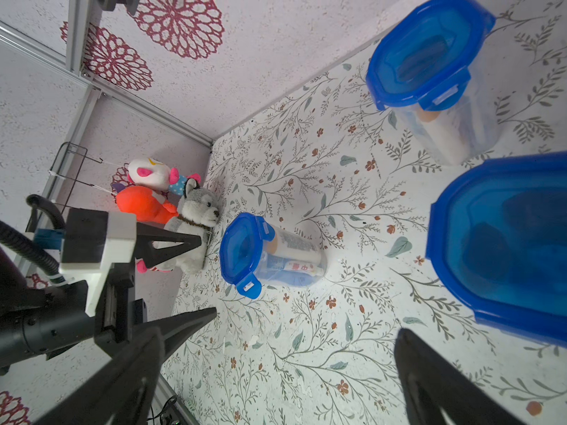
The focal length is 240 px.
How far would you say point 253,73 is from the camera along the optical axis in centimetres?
59.9

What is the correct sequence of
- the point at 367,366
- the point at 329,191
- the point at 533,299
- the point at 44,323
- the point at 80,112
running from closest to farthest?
the point at 533,299
the point at 44,323
the point at 367,366
the point at 329,191
the point at 80,112

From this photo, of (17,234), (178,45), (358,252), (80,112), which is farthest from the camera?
(80,112)

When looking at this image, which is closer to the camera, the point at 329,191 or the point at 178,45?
the point at 329,191

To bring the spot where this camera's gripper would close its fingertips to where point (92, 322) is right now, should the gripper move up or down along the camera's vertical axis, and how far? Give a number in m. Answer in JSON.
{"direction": "down", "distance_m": 0.048}

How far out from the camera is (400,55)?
8.77 inches

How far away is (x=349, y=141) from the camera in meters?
0.410

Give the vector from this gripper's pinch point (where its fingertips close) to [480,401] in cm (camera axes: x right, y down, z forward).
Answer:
(5.2, -0.3, -3.3)

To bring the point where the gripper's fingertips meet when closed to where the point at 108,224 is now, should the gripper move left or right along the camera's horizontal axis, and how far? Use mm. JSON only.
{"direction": "left", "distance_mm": 141}

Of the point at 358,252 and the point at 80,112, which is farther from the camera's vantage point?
the point at 80,112

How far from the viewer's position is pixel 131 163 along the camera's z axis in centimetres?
69.4

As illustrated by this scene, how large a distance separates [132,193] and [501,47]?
2.659 feet

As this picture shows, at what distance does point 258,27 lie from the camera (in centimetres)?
48.8

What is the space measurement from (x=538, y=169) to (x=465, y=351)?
0.191 m

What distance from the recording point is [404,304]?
0.287 metres

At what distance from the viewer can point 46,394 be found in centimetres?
60.9

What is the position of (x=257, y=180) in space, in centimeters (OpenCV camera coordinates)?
(-6.4, -7.6, 58.7)

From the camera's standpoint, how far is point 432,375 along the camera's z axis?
0.248ft

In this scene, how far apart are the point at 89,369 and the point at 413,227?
0.896 meters

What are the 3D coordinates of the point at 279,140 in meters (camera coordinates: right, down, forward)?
(-0.010, -0.162, 0.564)

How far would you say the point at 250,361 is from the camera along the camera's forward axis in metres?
0.442

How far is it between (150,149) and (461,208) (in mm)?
893

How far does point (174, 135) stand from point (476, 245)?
3.050ft

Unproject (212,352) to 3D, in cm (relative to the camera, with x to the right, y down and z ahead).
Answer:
(-16.0, 29.3, 53.4)

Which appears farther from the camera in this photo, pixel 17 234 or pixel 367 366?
pixel 367 366

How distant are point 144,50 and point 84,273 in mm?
613

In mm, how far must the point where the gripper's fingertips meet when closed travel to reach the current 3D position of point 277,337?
349
